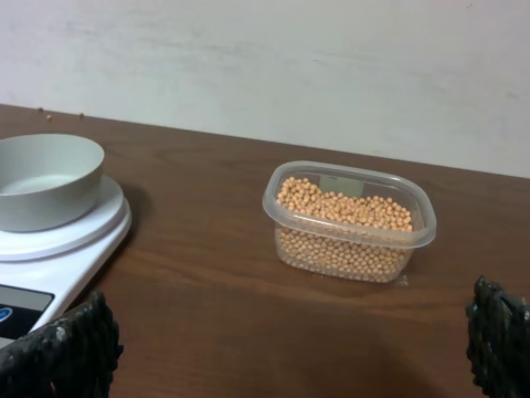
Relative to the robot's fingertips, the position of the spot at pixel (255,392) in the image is lower.
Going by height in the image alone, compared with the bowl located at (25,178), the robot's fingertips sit lower.
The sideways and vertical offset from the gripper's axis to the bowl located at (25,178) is 263 mm to the left and 61 mm down.
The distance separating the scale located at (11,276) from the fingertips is 288 mm.
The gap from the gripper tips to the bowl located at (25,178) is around 376 mm.
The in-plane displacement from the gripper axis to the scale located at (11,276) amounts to 218 mm to the left and 104 mm down.
